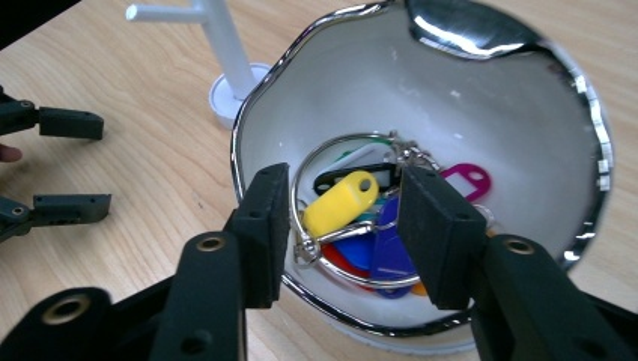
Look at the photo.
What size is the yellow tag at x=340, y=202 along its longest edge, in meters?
0.042 m
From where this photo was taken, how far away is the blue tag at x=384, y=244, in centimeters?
14.8 cm
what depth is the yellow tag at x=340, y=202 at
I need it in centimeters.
15.9 cm
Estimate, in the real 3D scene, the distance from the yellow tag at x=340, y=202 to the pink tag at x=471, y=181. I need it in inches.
2.7 in
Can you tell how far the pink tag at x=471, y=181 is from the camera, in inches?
6.5 in
